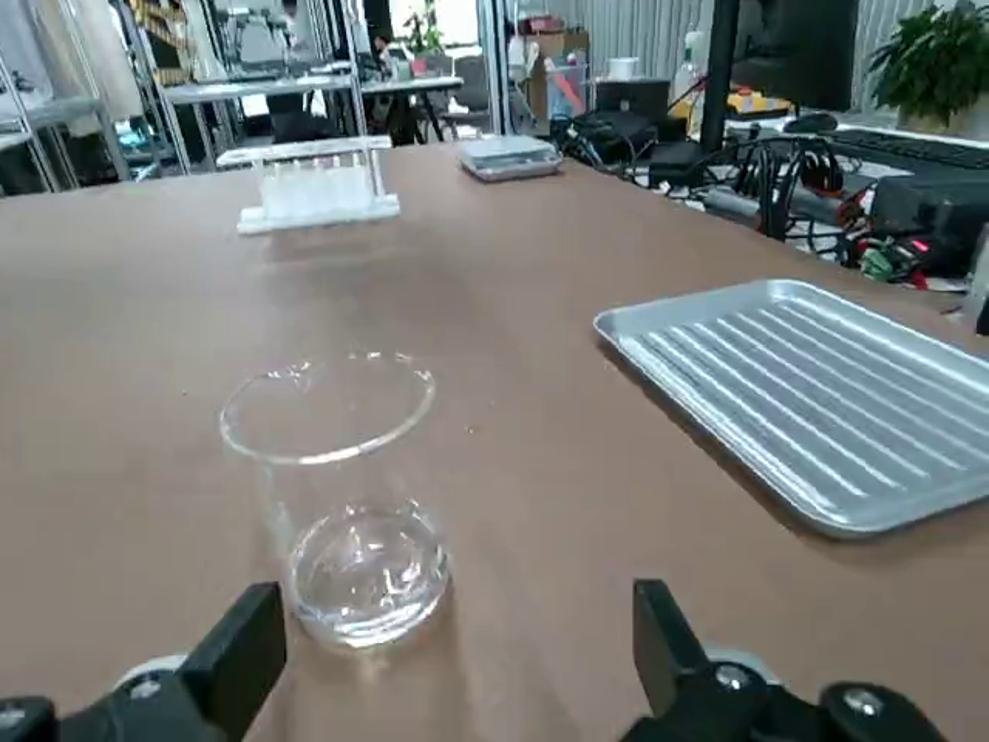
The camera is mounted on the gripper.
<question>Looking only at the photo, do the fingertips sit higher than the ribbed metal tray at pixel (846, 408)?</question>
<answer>no</answer>
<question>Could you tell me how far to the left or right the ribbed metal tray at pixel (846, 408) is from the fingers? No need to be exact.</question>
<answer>0.22 m to the right</answer>
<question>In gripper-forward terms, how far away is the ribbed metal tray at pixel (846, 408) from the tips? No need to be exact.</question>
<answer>roughly 0.20 m</answer>
